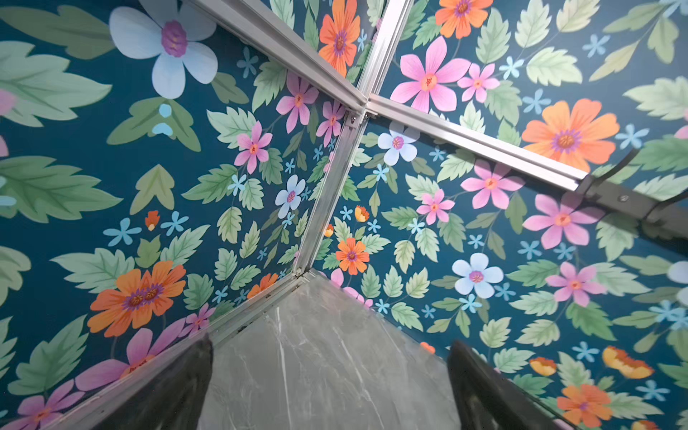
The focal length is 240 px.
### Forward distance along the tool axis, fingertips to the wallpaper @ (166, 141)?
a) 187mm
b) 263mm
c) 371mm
a

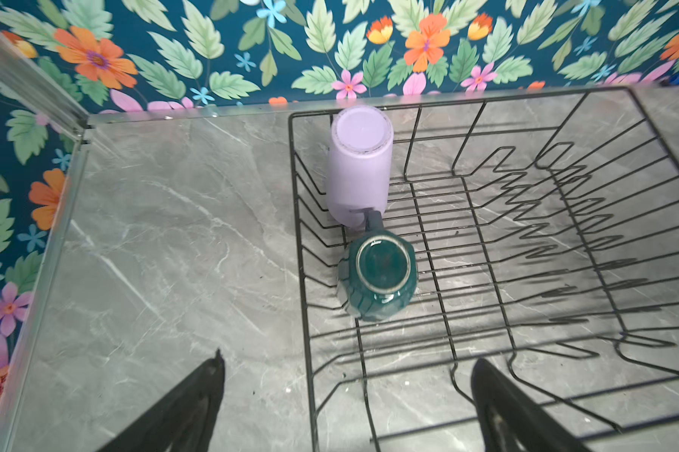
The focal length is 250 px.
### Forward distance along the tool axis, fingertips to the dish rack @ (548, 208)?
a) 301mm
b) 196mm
a

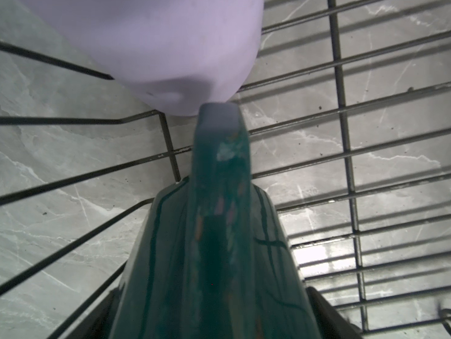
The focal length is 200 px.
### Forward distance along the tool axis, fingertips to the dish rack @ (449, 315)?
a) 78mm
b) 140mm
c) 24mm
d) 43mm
d

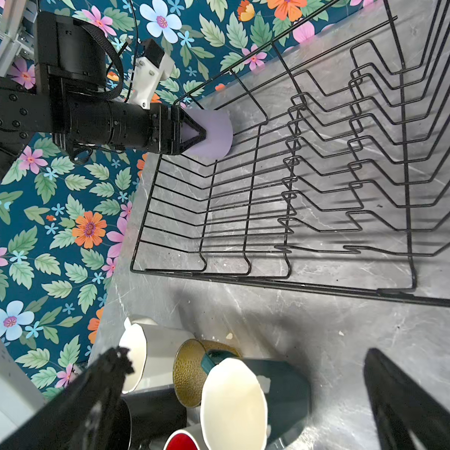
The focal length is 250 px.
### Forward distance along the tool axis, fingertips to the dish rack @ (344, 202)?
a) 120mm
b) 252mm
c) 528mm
b

